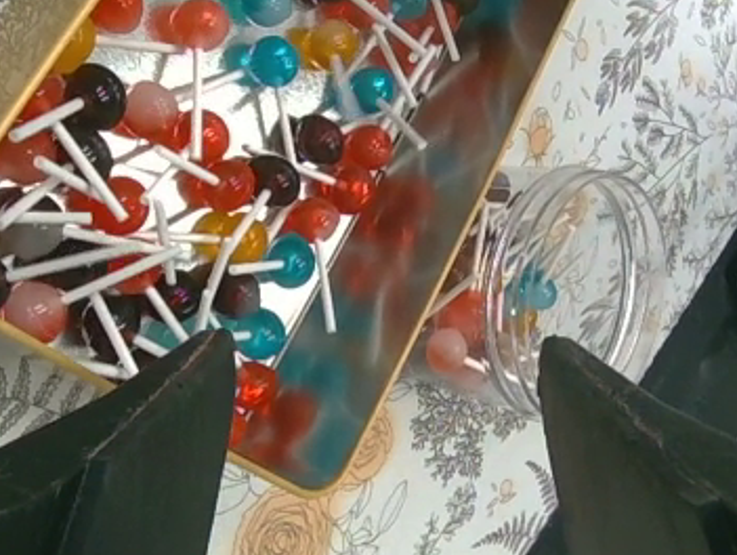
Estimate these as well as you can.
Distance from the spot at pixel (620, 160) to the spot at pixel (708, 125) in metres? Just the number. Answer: 0.096
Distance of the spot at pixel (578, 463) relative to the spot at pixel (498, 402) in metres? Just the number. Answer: 0.169
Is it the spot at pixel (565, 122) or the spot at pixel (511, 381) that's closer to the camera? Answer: spot at pixel (511, 381)
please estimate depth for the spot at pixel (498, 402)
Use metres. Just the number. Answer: 0.287
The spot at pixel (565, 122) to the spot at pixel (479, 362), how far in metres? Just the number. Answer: 0.127
